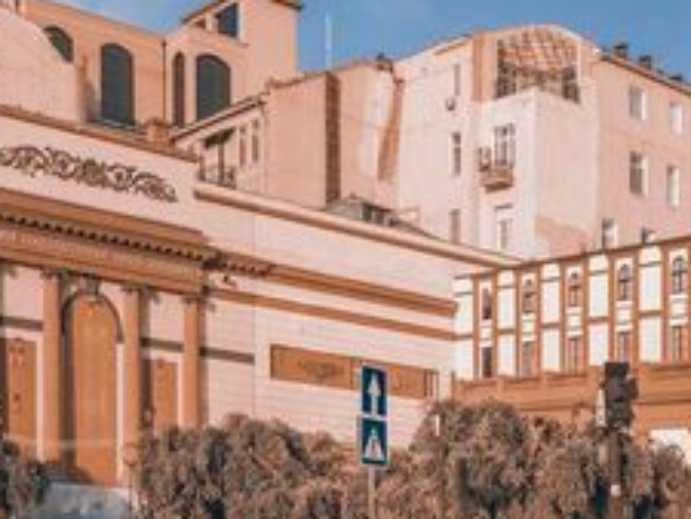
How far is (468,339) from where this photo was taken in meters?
70.1

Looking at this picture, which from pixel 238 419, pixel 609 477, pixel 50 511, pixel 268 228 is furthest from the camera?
pixel 268 228

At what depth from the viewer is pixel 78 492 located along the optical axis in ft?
191

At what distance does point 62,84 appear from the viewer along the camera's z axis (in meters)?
79.8

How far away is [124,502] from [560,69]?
30.0 meters

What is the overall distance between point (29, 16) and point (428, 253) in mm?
23768

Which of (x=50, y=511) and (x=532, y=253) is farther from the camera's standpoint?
(x=532, y=253)

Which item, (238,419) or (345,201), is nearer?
(238,419)

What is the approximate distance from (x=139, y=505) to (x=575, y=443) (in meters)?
14.9

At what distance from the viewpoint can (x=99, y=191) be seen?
201 ft

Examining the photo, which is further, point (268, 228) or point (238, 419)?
point (268, 228)

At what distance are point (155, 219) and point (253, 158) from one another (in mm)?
19436

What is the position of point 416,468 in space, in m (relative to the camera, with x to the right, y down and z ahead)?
(1.44, 4.17, 35.29)

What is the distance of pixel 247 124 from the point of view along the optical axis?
82.6 metres

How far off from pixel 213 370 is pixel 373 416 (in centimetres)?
4056

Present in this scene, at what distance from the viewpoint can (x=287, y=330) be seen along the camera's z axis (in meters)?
68.7

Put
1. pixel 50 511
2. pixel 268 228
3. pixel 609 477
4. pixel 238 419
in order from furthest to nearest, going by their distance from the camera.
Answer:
1. pixel 268 228
2. pixel 50 511
3. pixel 238 419
4. pixel 609 477

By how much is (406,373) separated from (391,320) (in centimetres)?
220

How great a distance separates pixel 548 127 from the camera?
7533 centimetres

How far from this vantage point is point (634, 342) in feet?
201

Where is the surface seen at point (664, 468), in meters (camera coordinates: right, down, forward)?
(6.48, 4.30, 35.31)

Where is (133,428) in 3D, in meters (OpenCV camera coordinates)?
(-6.81, 5.65, 61.25)

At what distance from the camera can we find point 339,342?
7032 centimetres
